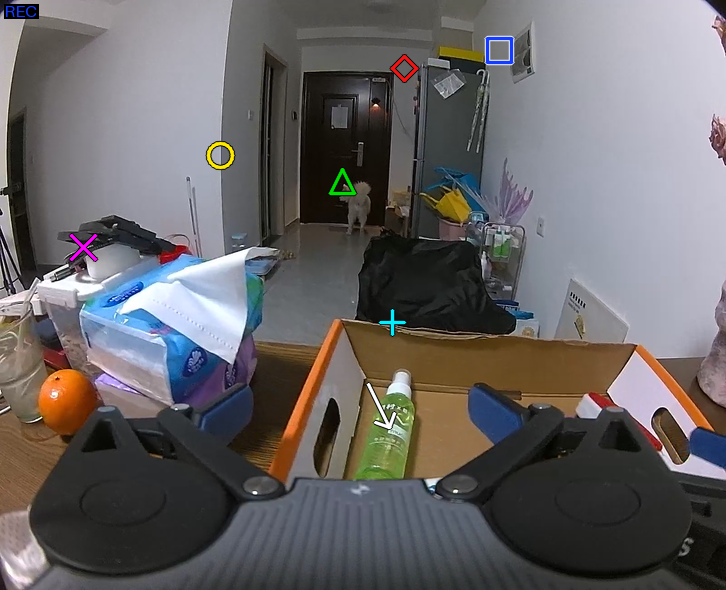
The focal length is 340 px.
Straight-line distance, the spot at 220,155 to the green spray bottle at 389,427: 248 centimeters.
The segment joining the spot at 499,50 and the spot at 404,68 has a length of 212 centimeters.
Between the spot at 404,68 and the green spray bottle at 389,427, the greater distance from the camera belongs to the spot at 404,68.
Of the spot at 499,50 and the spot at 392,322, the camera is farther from the spot at 499,50.
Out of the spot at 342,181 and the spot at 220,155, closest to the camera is the spot at 220,155.
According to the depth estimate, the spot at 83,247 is 23 centimeters from the camera.
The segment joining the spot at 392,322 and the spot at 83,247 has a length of 113 centimeters.
